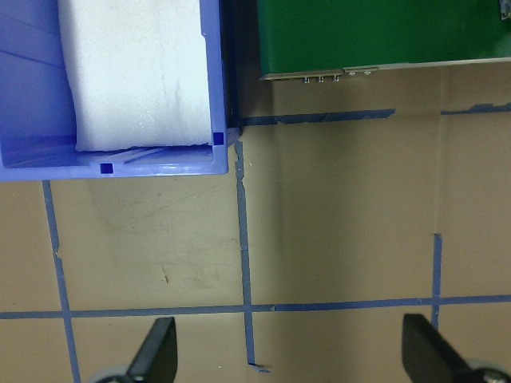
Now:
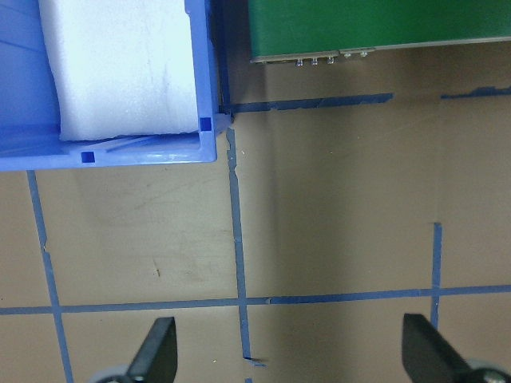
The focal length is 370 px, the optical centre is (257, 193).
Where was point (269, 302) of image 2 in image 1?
[274, 309]
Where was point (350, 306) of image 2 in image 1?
[352, 314]
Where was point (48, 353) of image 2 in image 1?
[57, 357]
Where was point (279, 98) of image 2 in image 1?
[285, 113]
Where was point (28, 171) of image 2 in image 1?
[43, 181]
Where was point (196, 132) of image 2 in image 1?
[207, 145]
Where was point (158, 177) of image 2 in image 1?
[168, 187]
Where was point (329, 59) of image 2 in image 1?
[334, 77]
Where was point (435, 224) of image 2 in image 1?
[435, 235]
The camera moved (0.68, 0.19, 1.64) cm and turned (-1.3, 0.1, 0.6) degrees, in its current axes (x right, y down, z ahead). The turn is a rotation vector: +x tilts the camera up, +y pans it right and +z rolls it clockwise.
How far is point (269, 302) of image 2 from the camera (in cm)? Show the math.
Same point in image 1: (274, 309)
Lens distortion: small
With the camera's turn undone = (274, 309) rotated by (1.3, -0.1, -0.6) degrees = (274, 300)
Disparity in x = 274 - 269 = 5 px, too small to triangulate
Depth: about 46.8 cm
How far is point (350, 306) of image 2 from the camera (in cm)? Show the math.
Same point in image 1: (352, 314)
Lens distortion: small
With the camera's turn undone = (352, 314) rotated by (1.3, -0.1, -0.6) degrees = (352, 304)
Disparity in x = 352 - 350 = 2 px, too small to triangulate
Depth: about 46.7 cm
